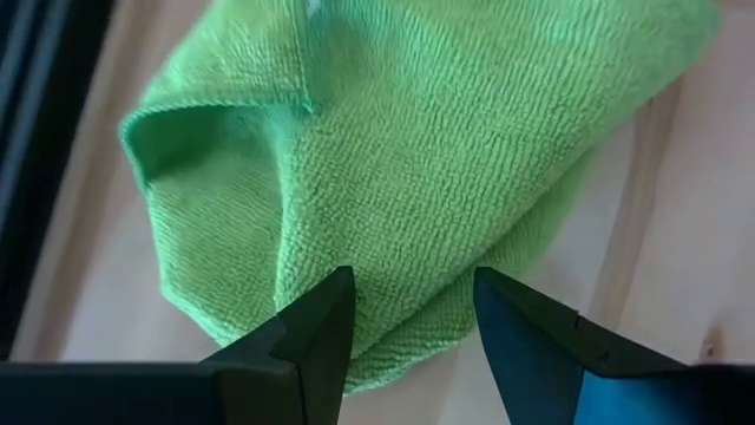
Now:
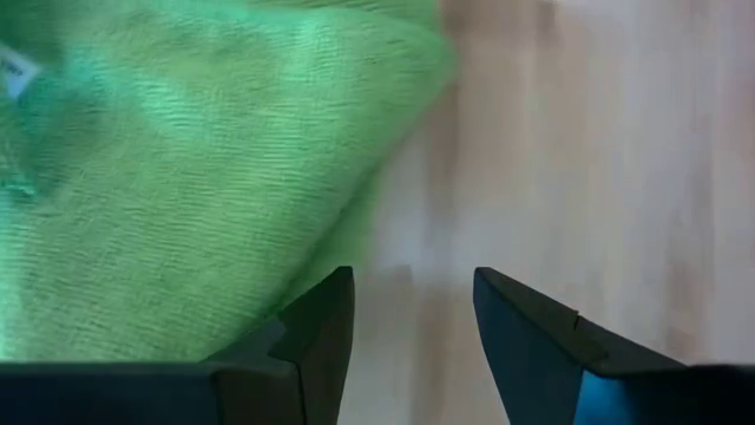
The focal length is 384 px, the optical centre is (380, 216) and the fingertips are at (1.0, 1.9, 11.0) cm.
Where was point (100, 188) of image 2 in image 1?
[360, 115]
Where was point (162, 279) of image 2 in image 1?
[407, 207]
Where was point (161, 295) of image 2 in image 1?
[406, 222]
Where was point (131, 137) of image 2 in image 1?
[390, 71]
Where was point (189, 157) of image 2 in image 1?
[441, 96]
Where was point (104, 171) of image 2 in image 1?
[364, 100]
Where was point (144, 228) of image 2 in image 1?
[394, 158]
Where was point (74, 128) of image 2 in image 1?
[344, 56]
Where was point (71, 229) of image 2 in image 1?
[340, 149]
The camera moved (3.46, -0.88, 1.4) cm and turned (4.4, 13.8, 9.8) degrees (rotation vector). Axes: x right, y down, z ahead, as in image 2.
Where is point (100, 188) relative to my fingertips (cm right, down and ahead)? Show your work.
Same point in image 1: (360, 115)
Lens distortion: small
With the camera's turn undone = (360, 115) rotated by (-4.4, -13.8, -9.8) degrees = (251, 155)
Shift in x = 251 - 100 = 151 px
Pixels from centre = 251 - 380 = -129 px
Depth = (focal length * move right - pixels from centre * move ahead) / shift = (384 * 3.46 - (-129) * 1.4) / 151 = (1328.64 - (-180.6)) / 151 = 1509.24 / 151 = 10.0 cm
Right of the camera = (x - centre x) * depth / focal length = (100 - 380) * 10.0 / 384 = -7.3 cm
Down from the camera = (y - centre y) * depth / focal length = (188 - 216) * 10.0 / 384 = -0.7 cm
From the fingertips = (right, down, depth) - fingertips = (-7.3, -0.7, 10.0) - (1.0, 1.9, 11.0) = (-8.3, -2.6, -1.0) cm
Would the fingertips close on that exact spot? no
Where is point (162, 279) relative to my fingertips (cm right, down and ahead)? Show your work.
Same point in image 1: (407, 207)
Lens distortion: small
With the camera's turn undone = (407, 207) rotated by (-4.4, -13.8, -9.8) degrees = (315, 240)
Shift in x = 315 - 162 = 153 px
Pixels from centre = 315 - 380 = -65 px
Depth = (focal length * move right - pixels from centre * move ahead) / shift = (384 * 3.46 - (-65) * 1.4) / 153 = (1328.64 - (-91)) / 153 = 1419.64 / 153 = 9.3 cm
Right of the camera = (x - centre x) * depth / focal length = (162 - 380) * 9.3 / 384 = -5.3 cm
Down from the camera = (y - centre y) * depth / focal length = (279 - 216) * 9.3 / 384 = 1.5 cm
From the fingertips = (right, down, depth) - fingertips = (-5.3, 1.5, 9.3) - (1.0, 1.9, 11.0) = (-6.3, -0.4, -1.7) cm
Would the fingertips close on that exact spot? no
